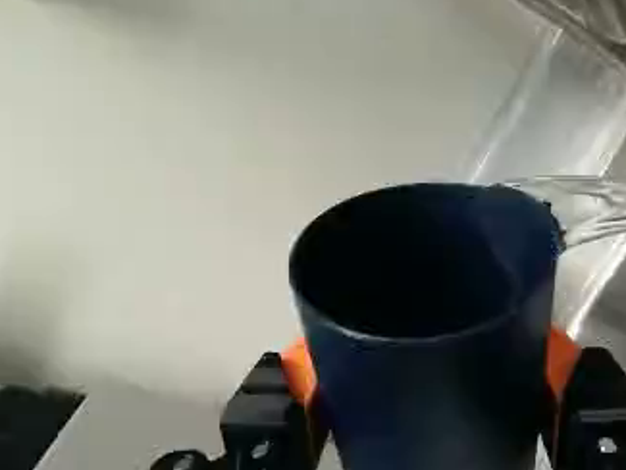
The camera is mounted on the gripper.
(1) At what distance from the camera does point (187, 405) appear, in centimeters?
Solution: 50.0 cm.
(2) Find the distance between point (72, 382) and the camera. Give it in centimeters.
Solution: 58.2 cm.
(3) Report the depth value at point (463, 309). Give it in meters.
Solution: 0.163 m.
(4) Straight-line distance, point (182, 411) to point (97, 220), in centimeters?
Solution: 20.2 cm.
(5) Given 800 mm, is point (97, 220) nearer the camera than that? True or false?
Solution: True.
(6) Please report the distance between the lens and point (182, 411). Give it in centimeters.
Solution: 49.3 cm.
